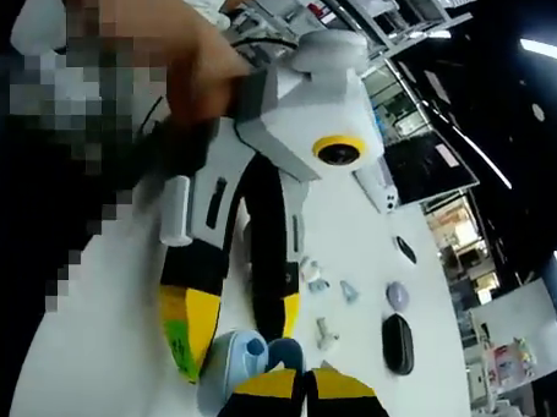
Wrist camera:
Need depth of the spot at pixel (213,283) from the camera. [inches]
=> about 4.5 inches
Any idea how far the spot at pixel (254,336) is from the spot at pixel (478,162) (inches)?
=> about 247.3 inches
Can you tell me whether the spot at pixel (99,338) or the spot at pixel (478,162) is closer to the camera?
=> the spot at pixel (99,338)
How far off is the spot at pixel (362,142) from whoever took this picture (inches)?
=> about 5.1 inches
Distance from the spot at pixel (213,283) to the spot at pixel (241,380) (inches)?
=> about 1.9 inches
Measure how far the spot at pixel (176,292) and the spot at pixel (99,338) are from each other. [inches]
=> about 2.0 inches
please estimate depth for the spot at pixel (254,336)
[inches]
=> about 4.4 inches
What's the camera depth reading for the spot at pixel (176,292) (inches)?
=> about 4.2 inches
